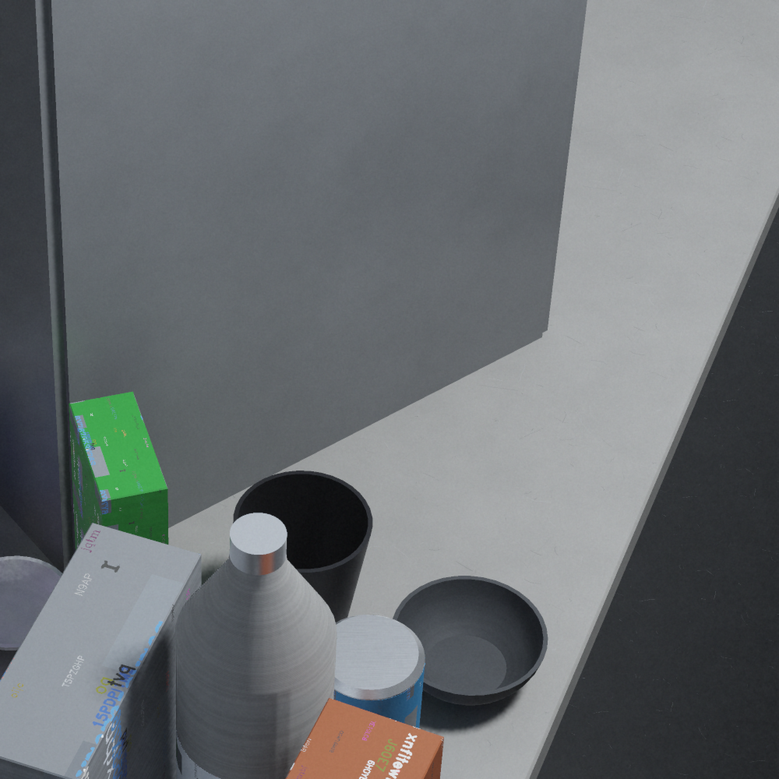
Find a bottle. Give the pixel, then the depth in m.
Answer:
[251, 661], 1.460 m

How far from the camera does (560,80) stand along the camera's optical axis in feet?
6.056

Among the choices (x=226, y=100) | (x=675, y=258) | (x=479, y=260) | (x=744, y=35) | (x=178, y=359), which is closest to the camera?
(x=226, y=100)

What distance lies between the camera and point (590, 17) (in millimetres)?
2305

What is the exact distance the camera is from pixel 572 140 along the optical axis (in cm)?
218.6

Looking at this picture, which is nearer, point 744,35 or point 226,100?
point 226,100

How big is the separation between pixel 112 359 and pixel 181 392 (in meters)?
0.077

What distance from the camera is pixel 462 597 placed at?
5.914 ft

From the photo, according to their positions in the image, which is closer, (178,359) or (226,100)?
(226,100)

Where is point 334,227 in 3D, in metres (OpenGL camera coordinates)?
(-0.036, 0.105, -1.785)

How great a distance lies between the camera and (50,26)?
152.0cm

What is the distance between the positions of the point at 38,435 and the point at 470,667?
317 millimetres

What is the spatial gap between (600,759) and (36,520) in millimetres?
945

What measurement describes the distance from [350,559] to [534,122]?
33.7 cm

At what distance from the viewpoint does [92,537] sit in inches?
61.73

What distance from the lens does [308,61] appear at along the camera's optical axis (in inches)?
65.80

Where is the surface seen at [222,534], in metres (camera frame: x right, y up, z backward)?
(-0.113, -0.098, -1.863)

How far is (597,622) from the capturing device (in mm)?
1831
